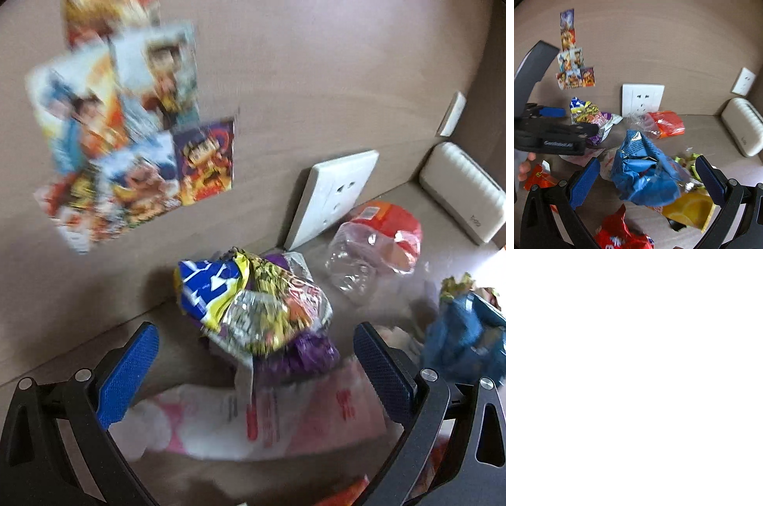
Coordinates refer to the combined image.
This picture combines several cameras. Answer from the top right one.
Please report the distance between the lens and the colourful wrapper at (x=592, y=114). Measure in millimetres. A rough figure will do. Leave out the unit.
199
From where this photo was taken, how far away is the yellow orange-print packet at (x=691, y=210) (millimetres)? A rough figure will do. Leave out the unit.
92
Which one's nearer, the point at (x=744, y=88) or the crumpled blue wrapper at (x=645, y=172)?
crumpled blue wrapper at (x=645, y=172)
